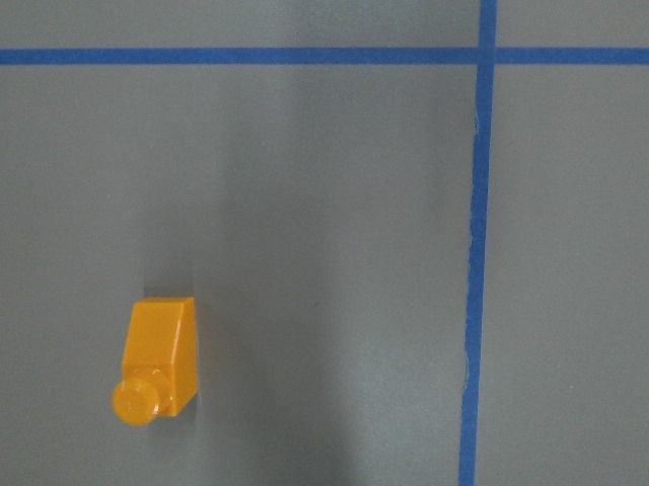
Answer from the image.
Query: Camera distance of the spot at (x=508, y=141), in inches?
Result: 11.3 in
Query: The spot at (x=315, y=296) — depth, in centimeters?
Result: 30.1 cm
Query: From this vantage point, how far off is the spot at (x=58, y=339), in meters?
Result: 0.311 m
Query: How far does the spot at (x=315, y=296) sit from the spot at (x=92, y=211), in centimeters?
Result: 15.4 cm
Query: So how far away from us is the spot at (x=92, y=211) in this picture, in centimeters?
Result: 30.3 cm
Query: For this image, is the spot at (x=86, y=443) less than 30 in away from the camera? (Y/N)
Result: Y
